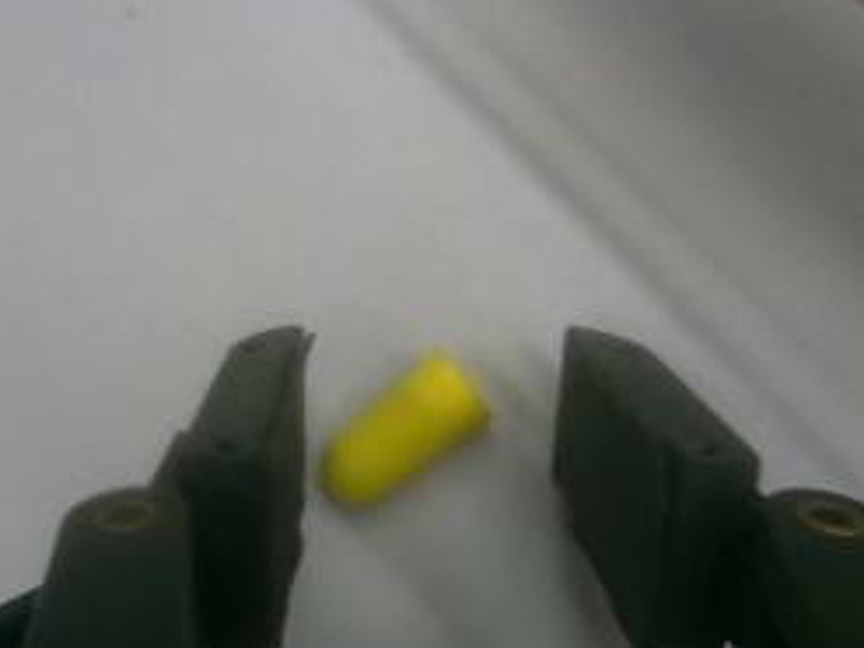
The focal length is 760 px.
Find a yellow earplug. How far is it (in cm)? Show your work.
Pixel: (428, 415)
Edges: (326, 482), (470, 382)
Size in pixels = sqrt((470 - 326)**2 + (482 - 382)**2) = 175 px
Physical size ~ 2.4 cm
Distance = focal length * physical size / size in pixels = 760 * 2.4 / 175 = 10.4 cm
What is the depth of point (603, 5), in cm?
12.8
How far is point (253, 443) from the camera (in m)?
0.07
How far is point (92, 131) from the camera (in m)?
0.13
